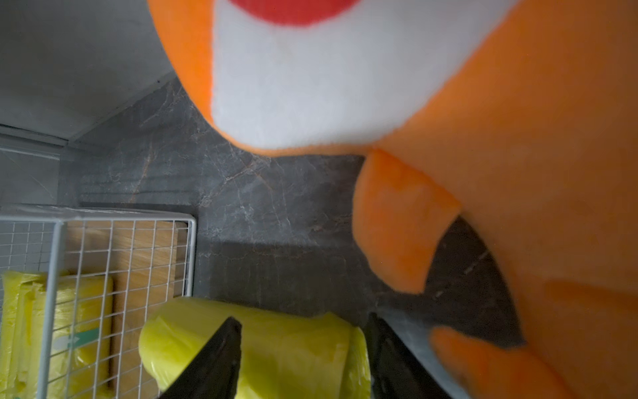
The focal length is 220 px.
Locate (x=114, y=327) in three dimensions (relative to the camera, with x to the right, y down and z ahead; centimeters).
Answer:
(-19.5, 12.1, 22.7)

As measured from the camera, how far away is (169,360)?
0.383ft

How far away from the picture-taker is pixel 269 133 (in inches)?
2.77

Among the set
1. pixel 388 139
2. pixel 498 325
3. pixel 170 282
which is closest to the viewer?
pixel 388 139

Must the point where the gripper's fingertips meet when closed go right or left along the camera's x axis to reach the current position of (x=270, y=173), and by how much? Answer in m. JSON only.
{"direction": "left", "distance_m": 0.026}

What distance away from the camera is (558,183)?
46 millimetres

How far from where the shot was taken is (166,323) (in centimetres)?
12.9

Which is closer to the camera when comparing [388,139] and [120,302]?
[388,139]

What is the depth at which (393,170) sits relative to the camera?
0.067m

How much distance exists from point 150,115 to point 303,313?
0.832 feet

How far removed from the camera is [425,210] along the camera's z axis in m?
0.067

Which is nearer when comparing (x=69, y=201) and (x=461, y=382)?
(x=461, y=382)

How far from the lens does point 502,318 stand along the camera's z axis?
86mm

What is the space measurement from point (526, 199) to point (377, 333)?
60mm

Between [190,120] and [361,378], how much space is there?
0.221 meters

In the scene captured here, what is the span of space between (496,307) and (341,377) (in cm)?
6.6

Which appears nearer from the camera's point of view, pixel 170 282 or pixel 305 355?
pixel 305 355

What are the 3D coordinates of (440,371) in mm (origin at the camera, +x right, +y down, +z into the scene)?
(58, 69, 96)

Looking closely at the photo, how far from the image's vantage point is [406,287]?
0.075 m

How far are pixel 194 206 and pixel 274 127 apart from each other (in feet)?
0.509

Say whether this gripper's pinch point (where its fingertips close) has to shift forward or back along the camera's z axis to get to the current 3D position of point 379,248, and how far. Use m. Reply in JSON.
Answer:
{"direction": "back", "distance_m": 0.022}

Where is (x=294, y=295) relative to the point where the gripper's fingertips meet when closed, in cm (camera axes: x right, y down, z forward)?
(-0.9, 0.3, 4.1)

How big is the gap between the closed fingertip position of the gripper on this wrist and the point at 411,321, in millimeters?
48

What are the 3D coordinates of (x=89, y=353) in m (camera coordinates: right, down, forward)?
(-0.197, 0.130, 0.202)

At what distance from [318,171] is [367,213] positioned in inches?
2.69

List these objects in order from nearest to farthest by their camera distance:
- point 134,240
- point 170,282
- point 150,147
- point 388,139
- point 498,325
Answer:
point 388,139 → point 498,325 → point 170,282 → point 134,240 → point 150,147

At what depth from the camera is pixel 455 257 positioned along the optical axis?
95 millimetres
